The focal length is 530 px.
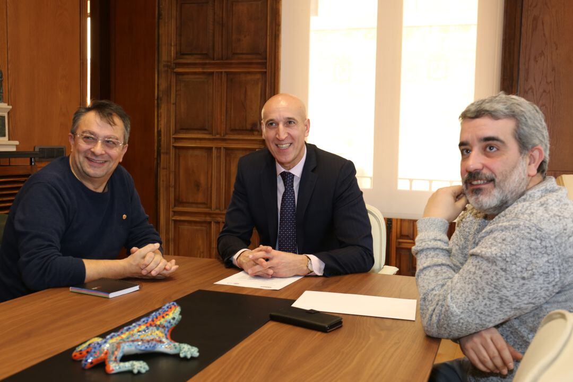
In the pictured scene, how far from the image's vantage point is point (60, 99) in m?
4.20

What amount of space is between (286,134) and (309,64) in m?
1.99

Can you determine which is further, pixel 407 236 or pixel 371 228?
pixel 407 236

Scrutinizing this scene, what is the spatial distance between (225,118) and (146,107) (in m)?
1.10

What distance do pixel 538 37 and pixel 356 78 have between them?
4.23 ft

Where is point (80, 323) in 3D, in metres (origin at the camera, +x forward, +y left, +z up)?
(1.36, 0.52, -0.34)

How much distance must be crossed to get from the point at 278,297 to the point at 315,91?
285 centimetres

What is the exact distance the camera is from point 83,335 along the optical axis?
1.27m

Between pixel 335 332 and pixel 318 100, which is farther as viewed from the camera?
pixel 318 100

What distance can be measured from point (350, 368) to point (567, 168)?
2.99 meters

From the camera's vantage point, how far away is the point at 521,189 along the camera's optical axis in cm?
138

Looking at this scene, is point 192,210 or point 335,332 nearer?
point 335,332

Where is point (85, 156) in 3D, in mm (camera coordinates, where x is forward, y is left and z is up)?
(1970, 742, 125)

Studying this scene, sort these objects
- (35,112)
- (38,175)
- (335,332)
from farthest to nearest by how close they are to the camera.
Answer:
(35,112) → (38,175) → (335,332)

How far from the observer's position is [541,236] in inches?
46.8

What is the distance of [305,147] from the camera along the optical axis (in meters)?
2.53

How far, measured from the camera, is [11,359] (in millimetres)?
1113

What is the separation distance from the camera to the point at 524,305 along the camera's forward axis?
1218 millimetres

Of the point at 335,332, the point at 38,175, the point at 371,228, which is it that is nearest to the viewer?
the point at 335,332

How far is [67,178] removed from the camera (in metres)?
1.95

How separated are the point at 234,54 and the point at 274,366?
353cm

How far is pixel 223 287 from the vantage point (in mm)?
1750

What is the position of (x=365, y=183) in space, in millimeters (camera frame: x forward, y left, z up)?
(4199, -619, 63)
